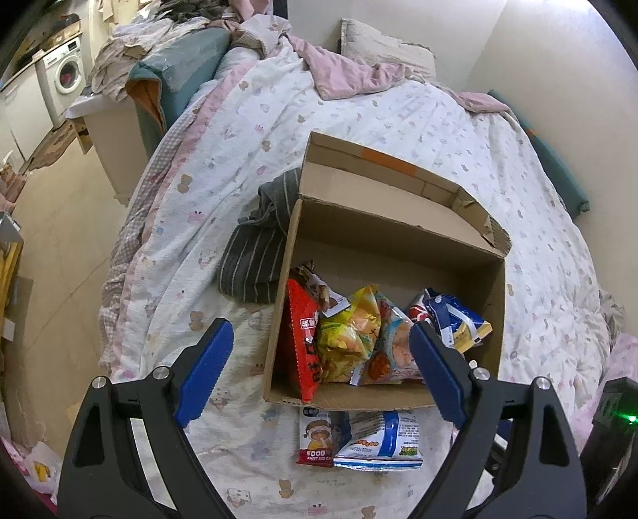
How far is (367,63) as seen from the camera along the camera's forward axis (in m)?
0.973

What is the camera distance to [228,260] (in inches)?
10.89

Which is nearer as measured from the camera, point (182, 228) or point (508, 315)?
point (182, 228)

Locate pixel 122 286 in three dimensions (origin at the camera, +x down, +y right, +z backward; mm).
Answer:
(47, -309, -289)

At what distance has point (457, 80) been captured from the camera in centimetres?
118.7

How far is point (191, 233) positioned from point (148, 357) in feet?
0.583

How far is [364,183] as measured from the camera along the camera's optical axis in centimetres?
32.2

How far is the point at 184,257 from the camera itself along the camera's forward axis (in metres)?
0.295

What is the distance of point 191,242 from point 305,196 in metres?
0.190

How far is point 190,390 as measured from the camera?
0.064 m

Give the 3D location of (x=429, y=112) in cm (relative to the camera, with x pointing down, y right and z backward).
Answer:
(-46.4, 35.2, -64.2)

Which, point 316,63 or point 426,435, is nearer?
point 426,435

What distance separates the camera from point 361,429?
208mm

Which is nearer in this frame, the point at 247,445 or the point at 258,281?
the point at 247,445

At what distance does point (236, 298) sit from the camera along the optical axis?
0.284 metres

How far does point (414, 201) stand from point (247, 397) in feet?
1.097

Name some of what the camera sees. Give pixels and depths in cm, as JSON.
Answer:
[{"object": "small red-edged rice cracker pack", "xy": [317, 437], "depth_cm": 21.0}]

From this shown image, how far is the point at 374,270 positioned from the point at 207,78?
0.527 m
